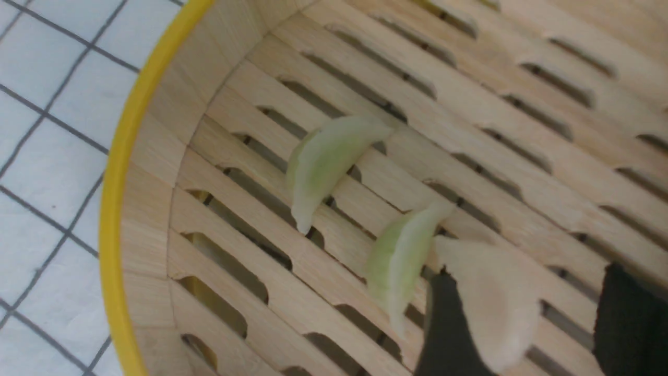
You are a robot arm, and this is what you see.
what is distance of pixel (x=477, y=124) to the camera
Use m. 0.195 metres
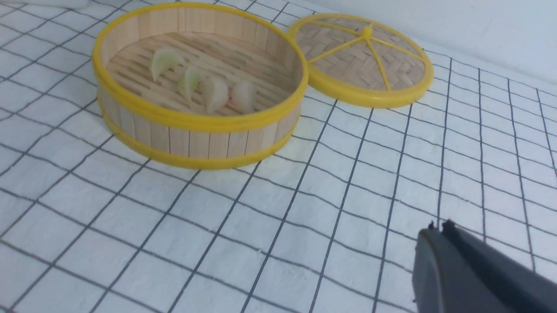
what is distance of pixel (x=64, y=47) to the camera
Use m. 0.514 metres
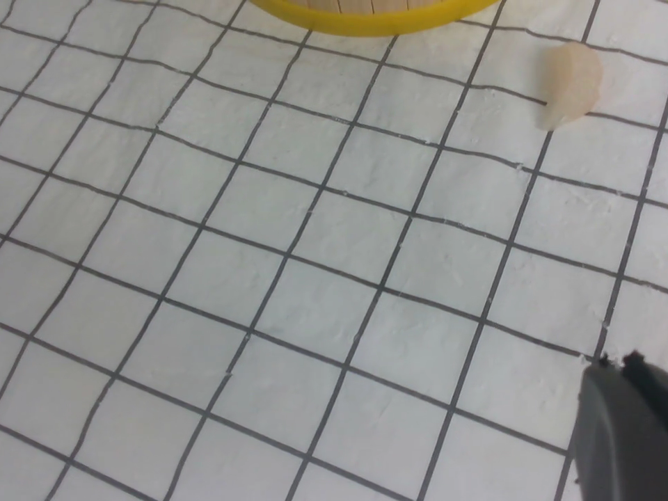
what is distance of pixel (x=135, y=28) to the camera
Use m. 0.402 metres
